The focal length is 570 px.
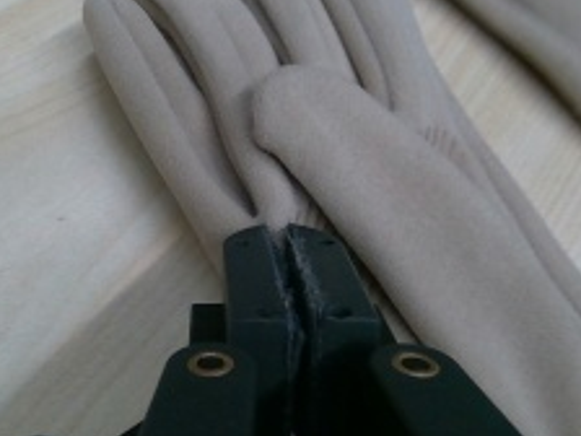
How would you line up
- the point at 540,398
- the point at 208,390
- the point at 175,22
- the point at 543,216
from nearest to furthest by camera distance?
the point at 208,390 → the point at 540,398 → the point at 175,22 → the point at 543,216

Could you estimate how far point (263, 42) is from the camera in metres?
0.13

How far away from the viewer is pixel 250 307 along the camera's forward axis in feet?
0.26

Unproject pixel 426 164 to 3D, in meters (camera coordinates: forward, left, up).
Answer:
(0.117, -0.027, 0.011)

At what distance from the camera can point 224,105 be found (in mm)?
117

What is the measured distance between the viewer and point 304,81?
0.389ft

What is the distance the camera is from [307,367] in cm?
7.8

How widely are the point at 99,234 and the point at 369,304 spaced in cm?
6.4

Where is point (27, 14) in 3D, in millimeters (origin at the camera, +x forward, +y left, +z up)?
(133, 64, 50)

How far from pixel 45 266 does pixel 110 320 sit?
0.69 inches

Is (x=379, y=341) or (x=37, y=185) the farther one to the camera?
(x=37, y=185)

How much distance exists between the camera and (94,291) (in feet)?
0.36

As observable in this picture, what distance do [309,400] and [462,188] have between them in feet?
0.20

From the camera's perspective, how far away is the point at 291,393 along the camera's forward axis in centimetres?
7.9

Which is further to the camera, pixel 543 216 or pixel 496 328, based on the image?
pixel 543 216

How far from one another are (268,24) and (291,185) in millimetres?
51

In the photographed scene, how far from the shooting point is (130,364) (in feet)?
0.35

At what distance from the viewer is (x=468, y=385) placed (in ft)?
0.22

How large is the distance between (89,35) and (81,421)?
86mm

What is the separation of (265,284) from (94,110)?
69 millimetres

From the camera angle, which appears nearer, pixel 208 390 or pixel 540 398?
pixel 208 390

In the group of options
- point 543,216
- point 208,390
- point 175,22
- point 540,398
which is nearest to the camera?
point 208,390

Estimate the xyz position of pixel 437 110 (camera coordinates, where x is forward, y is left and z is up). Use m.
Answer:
(0.145, -0.036, 0.026)
